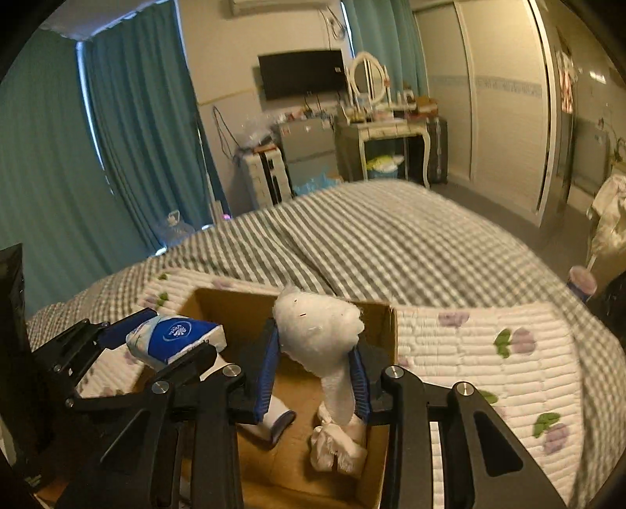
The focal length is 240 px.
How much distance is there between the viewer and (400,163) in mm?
2070

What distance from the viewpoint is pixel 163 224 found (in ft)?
5.58

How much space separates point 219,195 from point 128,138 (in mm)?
1039

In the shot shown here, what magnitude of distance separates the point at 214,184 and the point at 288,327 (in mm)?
2103

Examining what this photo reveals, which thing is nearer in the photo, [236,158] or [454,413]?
[454,413]

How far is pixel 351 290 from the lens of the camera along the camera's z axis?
0.37 metres

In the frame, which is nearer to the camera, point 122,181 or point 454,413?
point 454,413

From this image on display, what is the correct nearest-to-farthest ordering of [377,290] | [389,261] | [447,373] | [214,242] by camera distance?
[447,373]
[377,290]
[389,261]
[214,242]

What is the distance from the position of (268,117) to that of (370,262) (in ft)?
5.84

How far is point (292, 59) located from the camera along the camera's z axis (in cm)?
145.2

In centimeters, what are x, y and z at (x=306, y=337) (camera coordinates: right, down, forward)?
(-0.3, 3.4, 10.7)

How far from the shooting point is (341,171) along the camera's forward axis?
1977mm

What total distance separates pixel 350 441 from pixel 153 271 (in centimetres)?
50.0

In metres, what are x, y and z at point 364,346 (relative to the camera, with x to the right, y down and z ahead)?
(0.022, 0.035, 0.096)

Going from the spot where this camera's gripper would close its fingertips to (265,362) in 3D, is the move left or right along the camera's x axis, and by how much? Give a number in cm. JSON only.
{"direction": "left", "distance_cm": 1.9}

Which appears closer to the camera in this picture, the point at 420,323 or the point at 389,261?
the point at 420,323

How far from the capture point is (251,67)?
4.733ft

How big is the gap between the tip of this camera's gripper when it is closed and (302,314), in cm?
2.3

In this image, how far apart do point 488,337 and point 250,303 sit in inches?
11.96

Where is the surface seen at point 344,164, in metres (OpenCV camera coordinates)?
(0.277, -0.849, 1.945)

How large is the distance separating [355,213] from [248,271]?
0.26 m

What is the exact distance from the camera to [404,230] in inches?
16.93

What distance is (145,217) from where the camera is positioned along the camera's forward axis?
1.78 m

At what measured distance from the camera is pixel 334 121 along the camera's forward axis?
1.80 metres

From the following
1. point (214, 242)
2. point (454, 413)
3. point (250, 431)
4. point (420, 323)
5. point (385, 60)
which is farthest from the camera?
point (385, 60)

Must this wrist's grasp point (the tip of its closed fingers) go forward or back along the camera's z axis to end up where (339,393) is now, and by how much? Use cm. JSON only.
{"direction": "back", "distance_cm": 2.1}

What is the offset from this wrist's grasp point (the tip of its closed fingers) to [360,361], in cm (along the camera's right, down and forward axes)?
(1.7, 0.2, -4.3)
